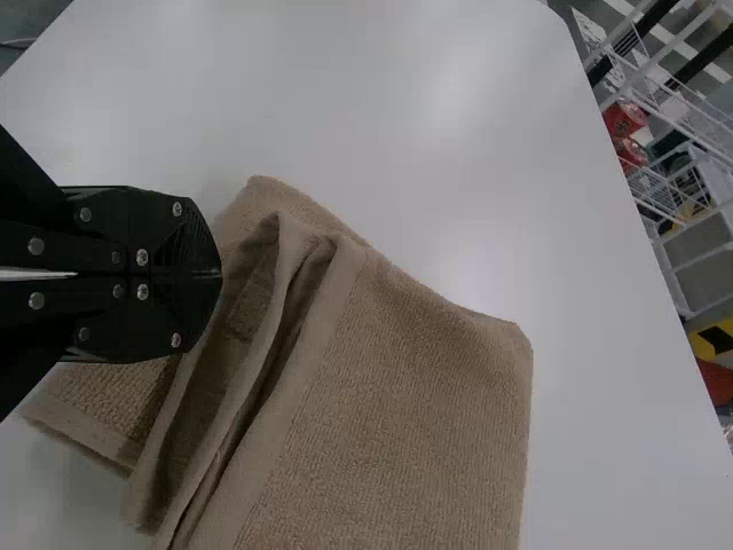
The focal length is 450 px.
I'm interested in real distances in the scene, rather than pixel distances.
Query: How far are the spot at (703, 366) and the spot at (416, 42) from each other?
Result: ~215.1 cm
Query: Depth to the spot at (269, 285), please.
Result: ~25.3 cm
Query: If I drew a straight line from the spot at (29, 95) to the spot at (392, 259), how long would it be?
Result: ~25.3 cm
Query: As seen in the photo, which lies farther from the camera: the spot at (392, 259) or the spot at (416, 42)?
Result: The spot at (416, 42)
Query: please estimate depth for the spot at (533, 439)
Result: ~30.4 cm
